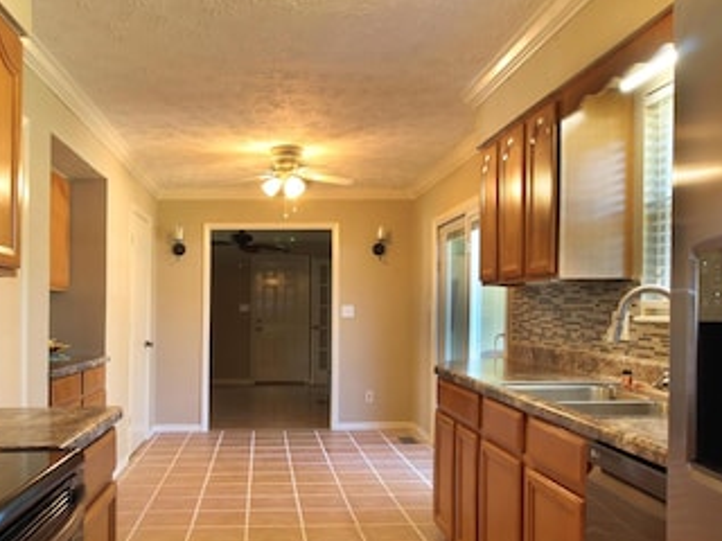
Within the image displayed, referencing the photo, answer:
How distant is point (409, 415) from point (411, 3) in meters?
4.51

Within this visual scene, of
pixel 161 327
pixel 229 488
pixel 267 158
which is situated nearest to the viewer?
pixel 229 488

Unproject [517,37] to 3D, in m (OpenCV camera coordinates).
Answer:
(0.64, -0.96, 3.02)

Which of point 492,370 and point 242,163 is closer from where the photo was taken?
point 492,370

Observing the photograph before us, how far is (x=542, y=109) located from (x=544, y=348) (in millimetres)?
1224

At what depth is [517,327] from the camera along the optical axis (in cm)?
397

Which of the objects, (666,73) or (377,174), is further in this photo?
(377,174)

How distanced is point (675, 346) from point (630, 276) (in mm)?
1721

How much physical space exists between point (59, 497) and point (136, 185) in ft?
15.1

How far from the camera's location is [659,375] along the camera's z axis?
2493mm

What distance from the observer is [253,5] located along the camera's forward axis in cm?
271

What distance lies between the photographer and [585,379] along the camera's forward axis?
2.84 meters

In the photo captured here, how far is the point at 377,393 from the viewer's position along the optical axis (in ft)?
21.3

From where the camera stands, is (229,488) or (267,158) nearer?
(229,488)

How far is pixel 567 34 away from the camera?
108 inches

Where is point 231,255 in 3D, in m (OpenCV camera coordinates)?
(-2.27, -0.23, 11.36)

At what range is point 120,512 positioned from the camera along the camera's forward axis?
137 inches

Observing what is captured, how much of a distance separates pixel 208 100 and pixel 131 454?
9.40 ft

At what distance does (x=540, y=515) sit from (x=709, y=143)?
1.29 m

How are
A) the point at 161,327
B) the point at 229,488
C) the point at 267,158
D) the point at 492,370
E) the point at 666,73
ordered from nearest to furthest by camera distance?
the point at 666,73
the point at 492,370
the point at 229,488
the point at 267,158
the point at 161,327

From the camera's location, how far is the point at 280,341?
38.0ft

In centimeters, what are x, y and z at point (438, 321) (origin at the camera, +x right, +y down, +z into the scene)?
(65, 46, 579)

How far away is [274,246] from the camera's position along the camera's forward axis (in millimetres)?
10663
